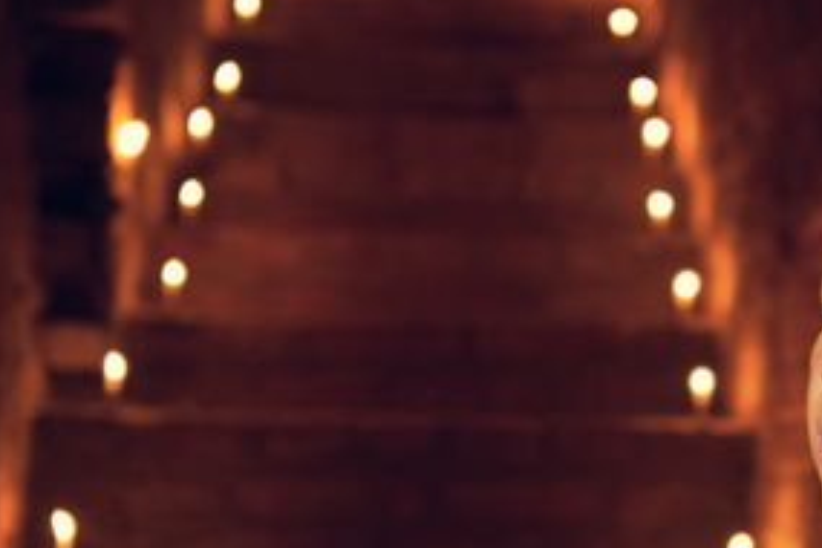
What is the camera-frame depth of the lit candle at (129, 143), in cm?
358.8
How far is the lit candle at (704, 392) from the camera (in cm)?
355.2
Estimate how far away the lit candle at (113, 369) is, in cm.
338.5
